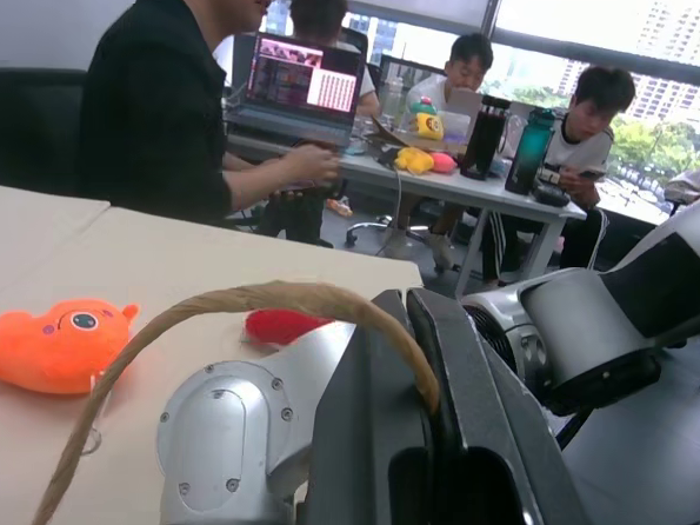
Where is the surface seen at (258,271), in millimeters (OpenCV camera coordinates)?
(-122, 12, 617)

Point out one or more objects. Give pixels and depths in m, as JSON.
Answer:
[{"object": "desk", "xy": [448, 179], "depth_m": 1.310}]

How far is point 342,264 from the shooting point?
0.681 metres

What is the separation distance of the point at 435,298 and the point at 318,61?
1.435 meters

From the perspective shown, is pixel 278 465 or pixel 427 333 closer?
pixel 427 333

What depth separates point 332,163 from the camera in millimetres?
1065

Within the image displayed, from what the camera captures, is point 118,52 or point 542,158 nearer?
point 118,52

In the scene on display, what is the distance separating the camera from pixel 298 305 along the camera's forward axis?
3.02 inches

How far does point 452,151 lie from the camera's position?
4.840ft

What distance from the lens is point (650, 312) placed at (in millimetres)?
239

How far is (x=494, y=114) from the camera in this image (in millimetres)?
1309

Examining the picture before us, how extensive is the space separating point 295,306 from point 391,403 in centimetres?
2.4

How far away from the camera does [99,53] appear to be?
834 millimetres

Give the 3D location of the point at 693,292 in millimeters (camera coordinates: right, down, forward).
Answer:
(171, 15, 228)

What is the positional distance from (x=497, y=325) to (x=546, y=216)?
1.097 meters

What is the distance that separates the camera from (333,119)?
143.5 cm

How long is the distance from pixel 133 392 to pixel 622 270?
0.369 m

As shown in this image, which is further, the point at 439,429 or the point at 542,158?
the point at 542,158
